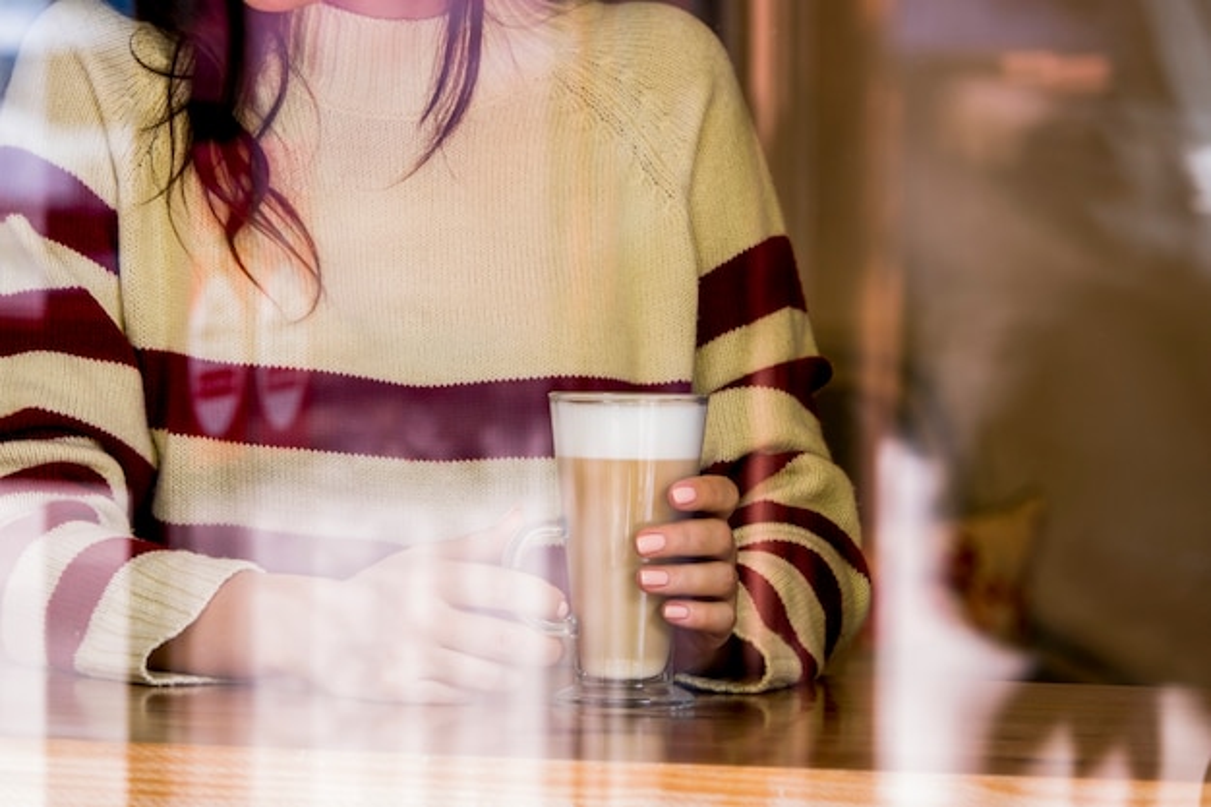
### how long is the tall latte glass
A: 150mm
B: 72mm
A

### How much distance separates the camera from the tall latte glass?
A: 310mm
B: 754mm
C: 1175mm
D: 484mm
C

